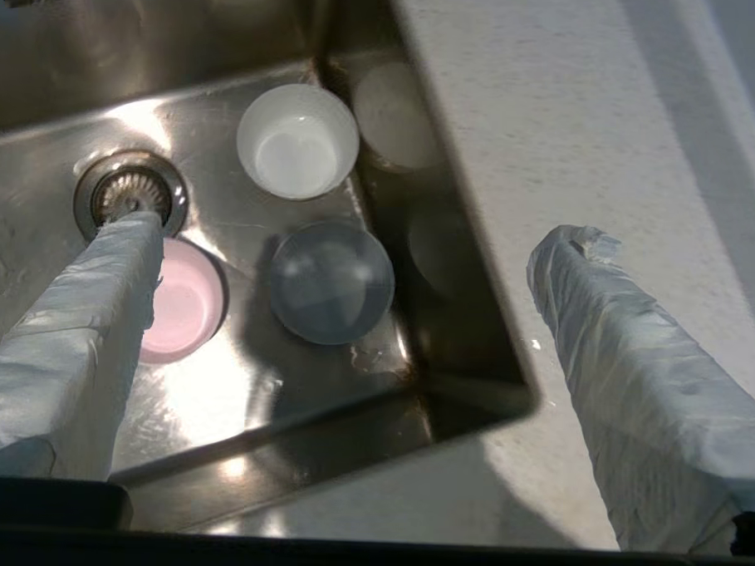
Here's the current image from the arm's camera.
The width of the grey-white bowl at (x=332, y=282) is 13.5 cm.
A straight line from the pink bowl at (x=184, y=304) to the grey-white bowl at (x=332, y=282) would be 16.1 cm long.
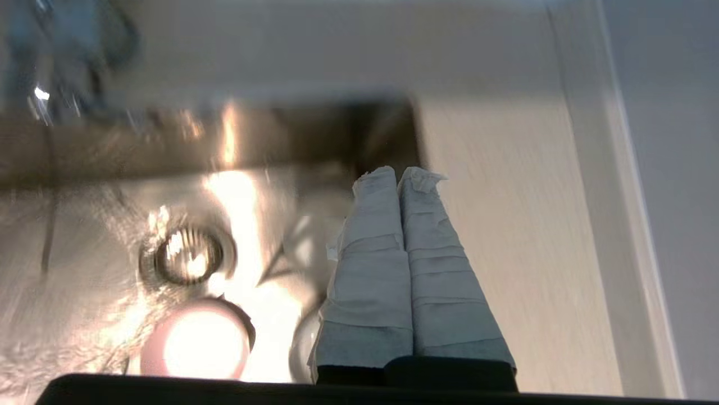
The width of the drain is 9.0 cm.
A straight line from the counter to the pink bowl would be 41.1 cm long.
